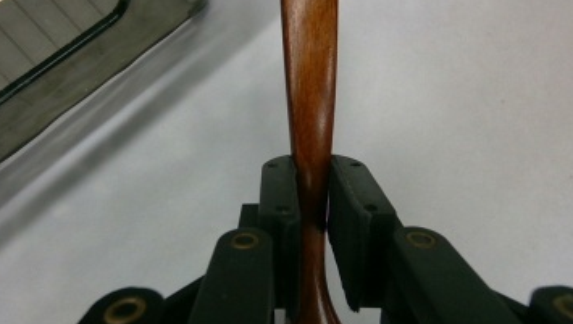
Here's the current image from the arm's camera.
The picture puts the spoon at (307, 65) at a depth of 8.4 centimeters.
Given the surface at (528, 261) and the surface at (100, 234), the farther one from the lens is the surface at (528, 261).
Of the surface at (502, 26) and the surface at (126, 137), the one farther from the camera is the surface at (502, 26).
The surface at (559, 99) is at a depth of 16.4 centimeters.
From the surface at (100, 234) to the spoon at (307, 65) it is 9.7 centimeters.
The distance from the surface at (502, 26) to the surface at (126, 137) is 17.3 centimeters.
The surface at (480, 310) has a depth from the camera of 5.1 centimeters.
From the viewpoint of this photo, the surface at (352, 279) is 7.6 centimeters away.
